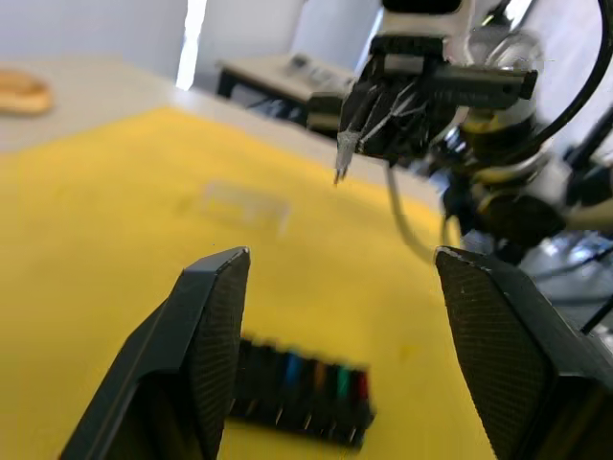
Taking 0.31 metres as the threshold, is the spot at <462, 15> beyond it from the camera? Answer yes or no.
No
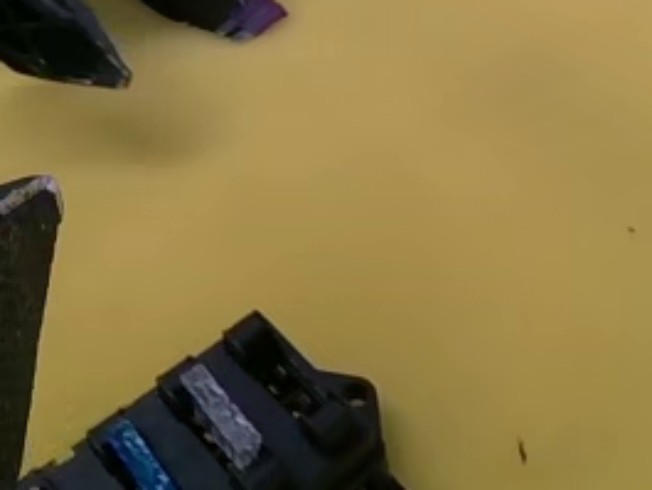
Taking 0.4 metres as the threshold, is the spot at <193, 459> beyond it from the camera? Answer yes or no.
No
